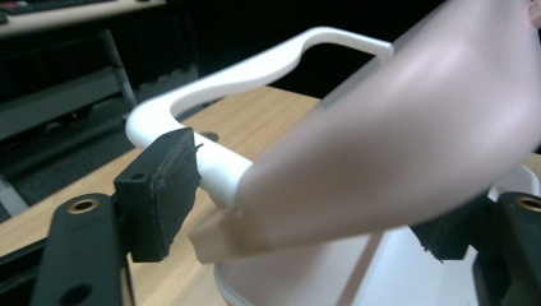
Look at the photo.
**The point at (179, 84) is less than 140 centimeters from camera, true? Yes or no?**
No

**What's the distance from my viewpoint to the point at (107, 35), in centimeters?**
142.3 centimeters

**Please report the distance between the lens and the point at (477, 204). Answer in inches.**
2.9 inches

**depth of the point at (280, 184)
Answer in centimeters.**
9.3 centimeters

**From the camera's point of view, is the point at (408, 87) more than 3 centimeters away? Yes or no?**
Yes

